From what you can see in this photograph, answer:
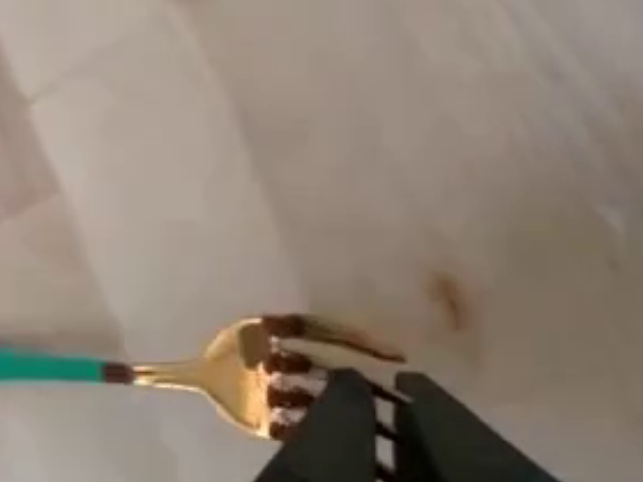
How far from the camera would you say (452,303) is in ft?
0.466

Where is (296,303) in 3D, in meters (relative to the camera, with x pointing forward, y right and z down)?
(0.154, -0.005, 0.013)

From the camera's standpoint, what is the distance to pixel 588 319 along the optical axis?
0.133 m

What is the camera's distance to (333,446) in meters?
0.078

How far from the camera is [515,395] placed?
5.48 inches

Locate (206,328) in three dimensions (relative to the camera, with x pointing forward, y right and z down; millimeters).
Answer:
(163, -25, 19)

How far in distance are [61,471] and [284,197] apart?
91mm

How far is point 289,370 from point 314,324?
0.051 feet

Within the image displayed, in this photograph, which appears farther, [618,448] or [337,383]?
[618,448]

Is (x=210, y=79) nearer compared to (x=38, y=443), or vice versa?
(x=210, y=79)

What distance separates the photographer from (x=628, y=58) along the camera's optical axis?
5.00 inches

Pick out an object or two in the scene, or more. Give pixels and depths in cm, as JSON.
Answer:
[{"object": "green handle", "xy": [102, 363], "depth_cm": 17.0}]

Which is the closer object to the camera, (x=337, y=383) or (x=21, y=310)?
(x=337, y=383)

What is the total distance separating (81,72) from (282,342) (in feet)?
0.253

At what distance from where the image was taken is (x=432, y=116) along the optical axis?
0.140m

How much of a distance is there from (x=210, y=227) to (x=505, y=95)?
66 millimetres

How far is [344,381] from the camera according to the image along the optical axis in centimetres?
9.9

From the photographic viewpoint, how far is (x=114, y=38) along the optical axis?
16.4 cm
